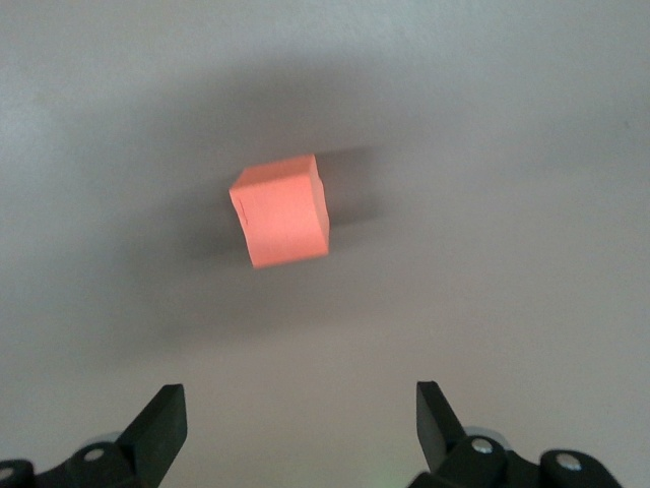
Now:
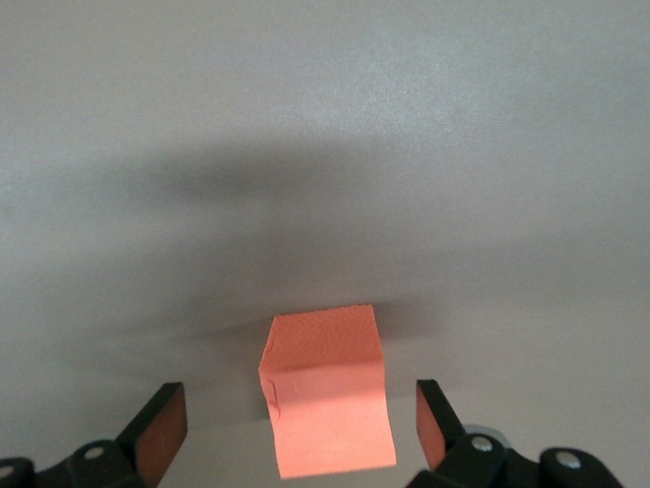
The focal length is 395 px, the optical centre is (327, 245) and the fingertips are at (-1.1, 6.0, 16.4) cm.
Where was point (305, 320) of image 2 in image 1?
[265, 167]
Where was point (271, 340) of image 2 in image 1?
[240, 177]
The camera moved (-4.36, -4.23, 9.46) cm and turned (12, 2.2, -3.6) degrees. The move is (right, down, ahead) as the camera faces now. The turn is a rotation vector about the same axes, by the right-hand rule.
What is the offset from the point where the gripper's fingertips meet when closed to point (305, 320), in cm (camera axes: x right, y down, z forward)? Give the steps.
Same point in image 1: (265, 167)
Lens distortion: small
Corrected for the turn = (265, 167) rotated by (-12, -2.2, 3.6) degrees = (253, 246)
Disparity in y = 246 − 320 = -74 px
Pixels from centre = 246 − 245 = 1 px
Depth = (focal length × move down − pixels from centre × move ahead) / disparity = (395 × (-4.23) − 1 × 9.46) / (-74) = (-1670.85 − 9.46) / (-74) = -1680.31 / (-74) = 22.7 cm
Right of the camera = (x − centre x) × depth / focal length = (305 − 327) × 22.7 / 395 = -1.3 cm
Down from the camera = (y − centre y) × depth / focal length = (320 − 245) × 22.7 / 395 = 4.3 cm
Offset = (right, down, depth) − fingertips = (-1.3, 4.3, 22.7) − (-1.1, 6.0, 16.4) = (-0.2, -1.7, 6.3) cm
Between the fingers? no
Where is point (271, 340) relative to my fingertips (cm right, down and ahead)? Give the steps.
Same point in image 1: (240, 177)
Lens distortion: small
Corrected for the turn = (240, 177) rotated by (-12, -2.2, 3.6) degrees = (227, 254)
Disparity in y = 254 − 340 = -86 px
Pixels from centre = 254 − 245 = 9 px
Depth = (focal length × move down − pixels from centre × move ahead) / disparity = (395 × (-4.23) − 9 × 9.46) / (-86) = (-1670.85 − 85.14) / (-86) = -1755.99 / (-86) = 20.4 cm
Right of the camera = (x − centre x) × depth / focal length = (271 − 327) × 20.4 / 395 = -2.9 cm
Down from the camera = (y − centre y) × depth / focal length = (340 − 245) × 20.4 / 395 = 4.9 cm
Offset = (right, down, depth) − fingertips = (-2.9, 4.9, 20.4) − (-1.1, 6.0, 16.4) = (-1.8, -1.1, 4.0) cm
Between the fingers? no
